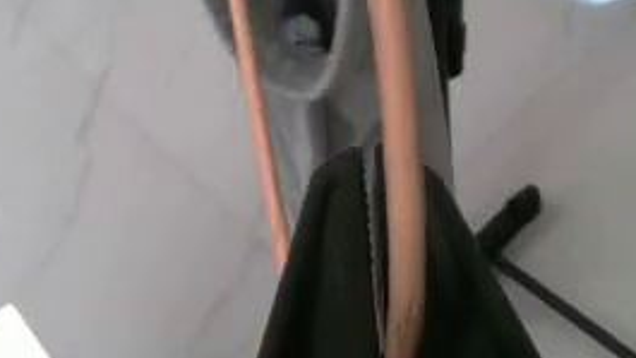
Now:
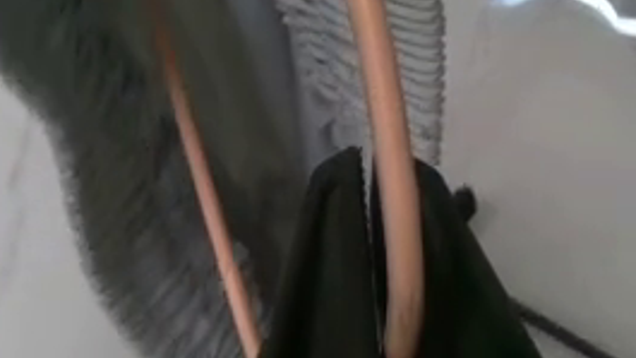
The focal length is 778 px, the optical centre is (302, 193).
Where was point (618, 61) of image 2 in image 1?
out of view
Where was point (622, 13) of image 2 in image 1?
out of view
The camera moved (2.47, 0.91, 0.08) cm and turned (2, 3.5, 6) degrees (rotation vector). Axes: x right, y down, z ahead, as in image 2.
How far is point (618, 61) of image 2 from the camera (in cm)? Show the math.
Match in image 1: out of view, so can't triangulate
Depth ≈ 134.0 cm
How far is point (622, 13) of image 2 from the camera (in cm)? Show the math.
Match in image 1: out of view, so can't triangulate
Depth ≈ 136.8 cm
